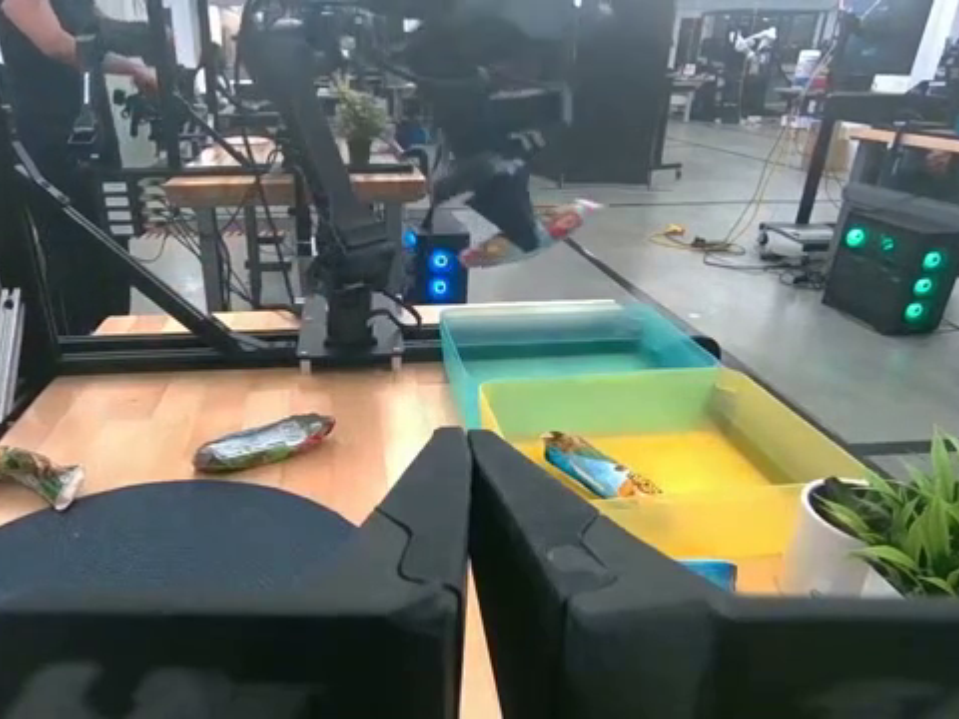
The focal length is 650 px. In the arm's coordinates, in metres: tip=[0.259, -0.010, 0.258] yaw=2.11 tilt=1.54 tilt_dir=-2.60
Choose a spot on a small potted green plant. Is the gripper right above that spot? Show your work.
Small potted green plant: at (946, 528)
Going straight down, the gripper lands: below the image
Offset right in the image ≈ 0.263 m
Offset up in the image ≈ 0.170 m
Image right, in the arm's axes = (cos(yaw), sin(yaw)) = (cos(2.11), sin(2.11)) = (-0.513, 0.858)
Image up, in the arm's axes = (-sin(yaw), cos(yaw)) = (-0.858, -0.513)
Move = offset right × image right + offset up × image up = 0.263 × (-0.513, 0.858) + 0.170 × (-0.858, -0.513) = (-0.281, 0.138) m
New position = tip + move = (0.259, -0.010) + (-0.281, 0.138) = (-0.022, 0.128) m
Distance to move = √((-0.281)² + 0.138²) = 0.313 m
Lined up (within 0.02 m)? 0.313 ≥ 0.02, so no
